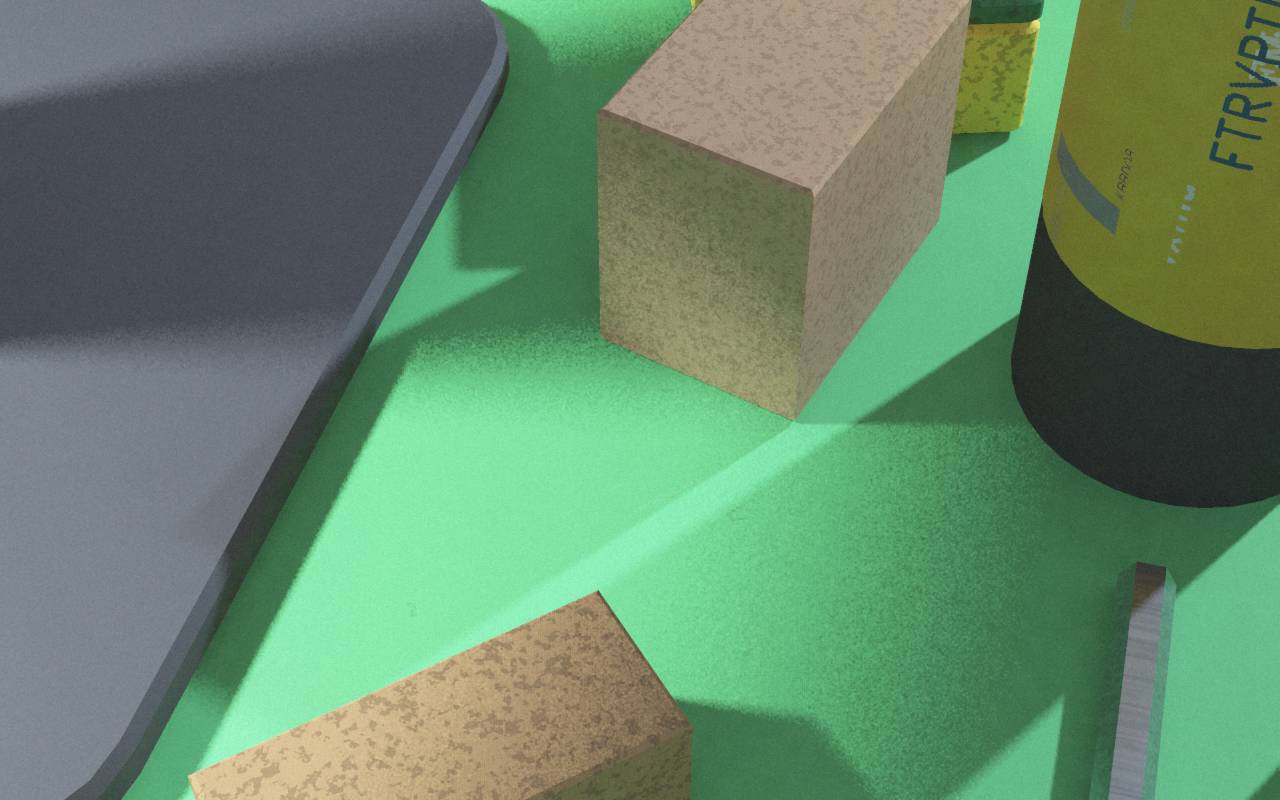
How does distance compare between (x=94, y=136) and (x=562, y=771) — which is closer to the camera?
(x=562, y=771)

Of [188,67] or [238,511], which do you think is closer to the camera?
[238,511]

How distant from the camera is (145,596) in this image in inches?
13.11

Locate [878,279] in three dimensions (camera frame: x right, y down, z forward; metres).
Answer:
(0.044, -0.022, 0.383)

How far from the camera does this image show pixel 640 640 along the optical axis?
34.0cm

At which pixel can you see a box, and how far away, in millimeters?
(773, 184), 333 millimeters

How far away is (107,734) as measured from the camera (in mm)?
316

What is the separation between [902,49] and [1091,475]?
0.265 feet

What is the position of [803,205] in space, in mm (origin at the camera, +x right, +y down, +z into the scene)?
(26, -31, 333)

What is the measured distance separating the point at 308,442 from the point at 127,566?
40 mm

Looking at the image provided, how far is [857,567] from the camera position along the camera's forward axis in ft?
1.15

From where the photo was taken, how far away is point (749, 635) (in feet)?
1.12

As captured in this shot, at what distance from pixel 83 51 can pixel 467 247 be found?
94 mm

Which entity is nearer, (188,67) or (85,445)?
(85,445)

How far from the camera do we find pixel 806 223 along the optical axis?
13.21 inches

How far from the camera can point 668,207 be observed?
13.79 inches

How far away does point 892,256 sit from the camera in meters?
0.39

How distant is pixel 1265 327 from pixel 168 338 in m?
0.19
